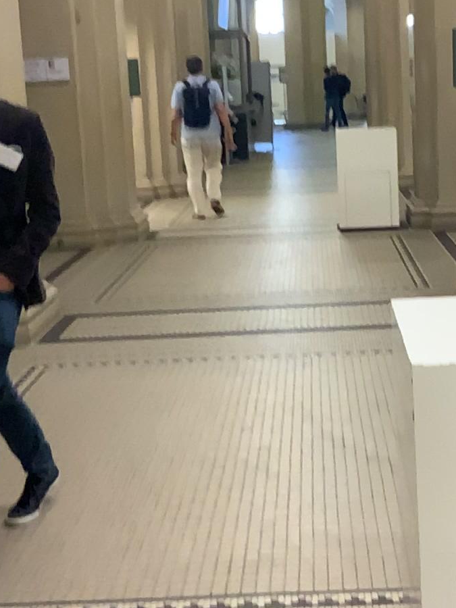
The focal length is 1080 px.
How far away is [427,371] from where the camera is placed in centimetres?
206

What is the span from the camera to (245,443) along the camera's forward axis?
4547mm

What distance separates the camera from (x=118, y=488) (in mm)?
4159

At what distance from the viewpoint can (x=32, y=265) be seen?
11.7ft

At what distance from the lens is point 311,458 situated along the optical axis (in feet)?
14.2
